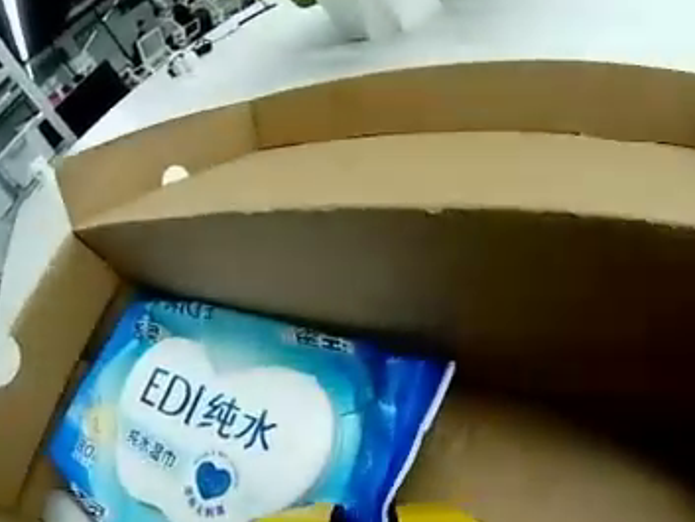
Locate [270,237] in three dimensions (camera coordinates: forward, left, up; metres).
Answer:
(0.107, 0.020, 0.006)

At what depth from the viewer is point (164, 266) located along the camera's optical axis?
160mm

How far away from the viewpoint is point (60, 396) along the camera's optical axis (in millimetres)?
166

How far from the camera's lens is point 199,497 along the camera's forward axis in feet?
0.399

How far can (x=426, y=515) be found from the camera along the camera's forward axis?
0.085 meters

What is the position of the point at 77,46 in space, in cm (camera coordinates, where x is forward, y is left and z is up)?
(425.5, 365.8, 309.9)

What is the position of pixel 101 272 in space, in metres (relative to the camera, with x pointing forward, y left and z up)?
(0.189, 0.128, -0.002)

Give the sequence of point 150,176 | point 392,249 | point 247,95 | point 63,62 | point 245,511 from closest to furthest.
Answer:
1. point 392,249
2. point 245,511
3. point 150,176
4. point 247,95
5. point 63,62

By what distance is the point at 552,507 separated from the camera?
0.100 metres

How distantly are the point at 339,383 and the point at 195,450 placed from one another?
0.061m

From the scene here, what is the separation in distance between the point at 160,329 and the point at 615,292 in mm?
182

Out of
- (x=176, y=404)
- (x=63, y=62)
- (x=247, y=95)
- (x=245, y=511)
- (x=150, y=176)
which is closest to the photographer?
(x=245, y=511)

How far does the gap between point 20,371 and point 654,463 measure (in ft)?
0.864

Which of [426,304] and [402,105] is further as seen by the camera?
[402,105]

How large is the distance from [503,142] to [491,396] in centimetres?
9.9

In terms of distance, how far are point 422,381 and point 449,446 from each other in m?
0.031

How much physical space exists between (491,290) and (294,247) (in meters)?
0.050

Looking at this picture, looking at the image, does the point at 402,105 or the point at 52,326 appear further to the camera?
the point at 402,105

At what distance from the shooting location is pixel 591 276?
2.74 inches

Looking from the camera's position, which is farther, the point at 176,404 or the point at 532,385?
the point at 176,404

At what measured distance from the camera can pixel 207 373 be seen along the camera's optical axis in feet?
0.505

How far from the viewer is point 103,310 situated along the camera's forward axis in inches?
7.48

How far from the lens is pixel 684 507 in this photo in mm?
78
